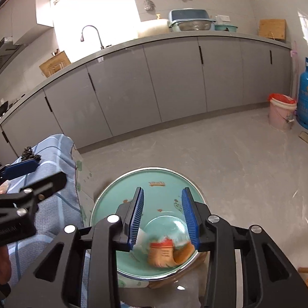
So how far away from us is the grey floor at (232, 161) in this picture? Approximately 77.9 cm.
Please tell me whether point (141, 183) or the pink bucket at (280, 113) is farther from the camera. The pink bucket at (280, 113).
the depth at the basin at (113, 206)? Approximately 30.4 cm.
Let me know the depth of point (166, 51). Approximately 83.4 cm.
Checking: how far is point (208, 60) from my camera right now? Approximately 88.1 cm.
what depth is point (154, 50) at Approximately 82.2 cm.
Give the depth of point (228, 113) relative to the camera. Approximately 118.9 cm.
